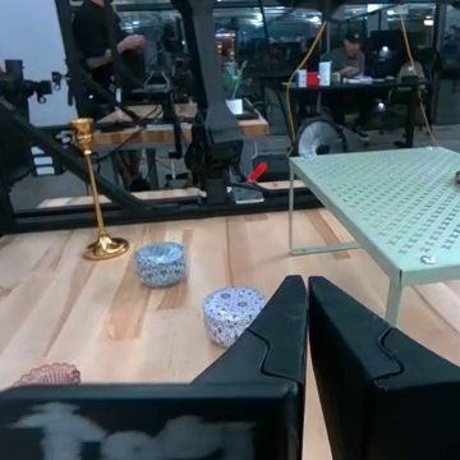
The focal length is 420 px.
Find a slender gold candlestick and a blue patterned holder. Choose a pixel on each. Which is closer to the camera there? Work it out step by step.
Slender gold candlestick: pixel (106, 248), depth: about 61.9 cm
Blue patterned holder: pixel (161, 257), depth: about 51.2 cm
Compare the depths: 51.2 < 61.9
Closer to the camera: blue patterned holder
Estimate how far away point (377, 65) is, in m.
4.405
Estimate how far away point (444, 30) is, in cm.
434.0
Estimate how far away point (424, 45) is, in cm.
439.1
